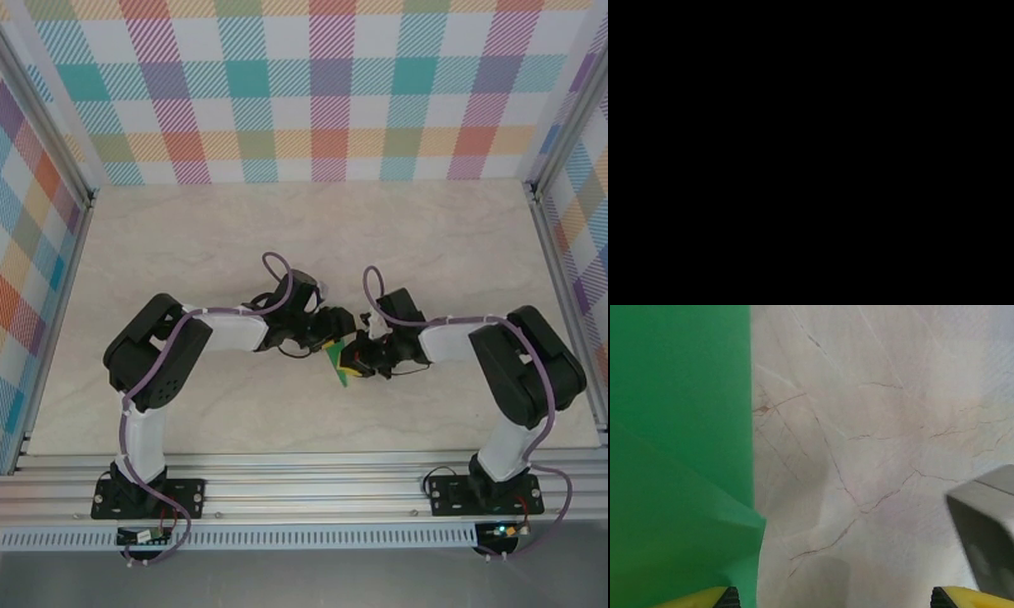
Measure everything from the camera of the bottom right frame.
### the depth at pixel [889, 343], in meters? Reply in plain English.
Pixel [889, 343] is at a depth of 0.129 m.

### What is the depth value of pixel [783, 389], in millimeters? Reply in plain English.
Pixel [783, 389] appears at a camera distance of 100 mm.

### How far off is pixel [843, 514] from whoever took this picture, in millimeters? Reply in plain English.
The camera sees pixel [843, 514] at a depth of 128 mm.

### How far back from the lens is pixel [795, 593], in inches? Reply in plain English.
Relative to the camera, pixel [795, 593] sits at a depth of 4.7 in.

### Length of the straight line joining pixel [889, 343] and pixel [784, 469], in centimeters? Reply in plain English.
Pixel [889, 343] and pixel [784, 469] sit about 5.7 cm from each other.

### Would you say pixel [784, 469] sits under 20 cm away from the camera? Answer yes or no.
yes

